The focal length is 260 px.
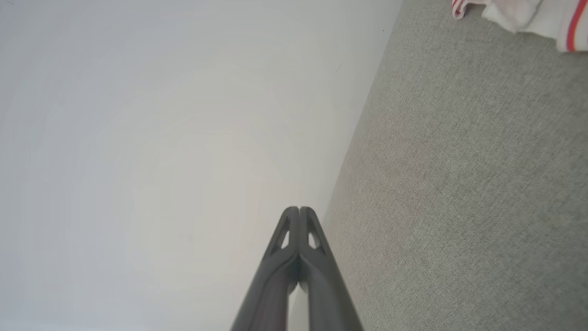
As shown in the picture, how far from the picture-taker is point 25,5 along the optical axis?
384mm

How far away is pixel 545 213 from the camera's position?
11.7 cm

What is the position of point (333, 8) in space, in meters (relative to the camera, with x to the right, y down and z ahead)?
(0.068, -0.269, 0.455)

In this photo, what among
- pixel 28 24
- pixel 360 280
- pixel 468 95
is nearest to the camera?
pixel 468 95

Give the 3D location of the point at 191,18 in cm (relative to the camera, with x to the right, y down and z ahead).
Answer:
(-16.4, -23.5, 42.5)

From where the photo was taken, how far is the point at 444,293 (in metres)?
0.17

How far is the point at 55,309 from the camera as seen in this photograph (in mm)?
609

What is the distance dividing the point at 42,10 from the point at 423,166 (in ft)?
1.88

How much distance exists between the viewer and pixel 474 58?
0.563 feet

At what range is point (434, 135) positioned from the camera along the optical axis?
0.20 metres

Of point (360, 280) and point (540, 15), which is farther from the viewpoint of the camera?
point (360, 280)

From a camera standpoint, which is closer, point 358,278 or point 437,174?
point 437,174

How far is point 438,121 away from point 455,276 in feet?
0.35

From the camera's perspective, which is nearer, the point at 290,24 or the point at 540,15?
the point at 540,15

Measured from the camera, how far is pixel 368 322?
24.4cm

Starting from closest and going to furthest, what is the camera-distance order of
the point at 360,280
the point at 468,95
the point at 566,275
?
1. the point at 566,275
2. the point at 468,95
3. the point at 360,280

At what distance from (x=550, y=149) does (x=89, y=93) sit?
579 mm

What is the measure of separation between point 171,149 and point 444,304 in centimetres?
48.9

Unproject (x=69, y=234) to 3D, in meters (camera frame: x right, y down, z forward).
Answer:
(-0.475, 0.145, 0.547)

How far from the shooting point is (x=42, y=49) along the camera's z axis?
0.41 m

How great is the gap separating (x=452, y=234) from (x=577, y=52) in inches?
4.44

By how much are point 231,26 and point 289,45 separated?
100 millimetres

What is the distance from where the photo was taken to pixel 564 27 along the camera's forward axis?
0.376ft
